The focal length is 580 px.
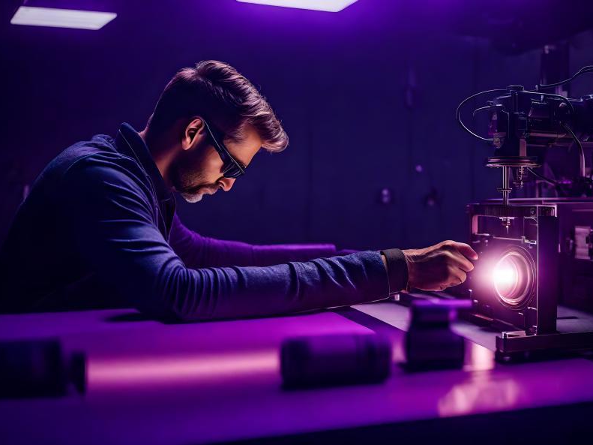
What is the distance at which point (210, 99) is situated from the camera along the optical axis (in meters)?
1.48

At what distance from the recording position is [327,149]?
433 cm

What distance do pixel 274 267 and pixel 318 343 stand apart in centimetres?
29

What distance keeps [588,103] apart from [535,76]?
12.0 ft

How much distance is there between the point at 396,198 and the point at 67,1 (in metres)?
2.65

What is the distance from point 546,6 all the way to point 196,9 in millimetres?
2314

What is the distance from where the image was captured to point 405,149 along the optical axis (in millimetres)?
4529

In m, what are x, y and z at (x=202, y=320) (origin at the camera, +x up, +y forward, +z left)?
(-0.21, 1.24, 0.20)

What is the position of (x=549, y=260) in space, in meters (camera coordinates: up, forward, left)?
(-0.07, 1.09, -0.49)

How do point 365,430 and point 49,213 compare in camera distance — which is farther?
point 49,213

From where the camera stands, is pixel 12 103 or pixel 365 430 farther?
pixel 12 103

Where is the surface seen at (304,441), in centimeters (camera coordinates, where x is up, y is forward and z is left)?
(-25, 66, -1)

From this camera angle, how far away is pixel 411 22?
4.44 metres

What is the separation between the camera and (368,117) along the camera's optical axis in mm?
4421

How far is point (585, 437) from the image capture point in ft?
2.57

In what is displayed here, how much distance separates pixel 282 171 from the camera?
13.9 feet

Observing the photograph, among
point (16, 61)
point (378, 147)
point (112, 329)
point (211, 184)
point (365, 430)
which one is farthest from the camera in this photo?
point (378, 147)

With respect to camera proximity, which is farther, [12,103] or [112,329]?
[12,103]

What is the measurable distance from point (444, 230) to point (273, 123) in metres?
3.33

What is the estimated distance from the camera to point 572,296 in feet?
5.00

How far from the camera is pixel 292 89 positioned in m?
4.24

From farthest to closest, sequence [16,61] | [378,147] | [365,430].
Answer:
[378,147], [16,61], [365,430]

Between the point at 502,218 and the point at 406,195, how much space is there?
11.0 feet
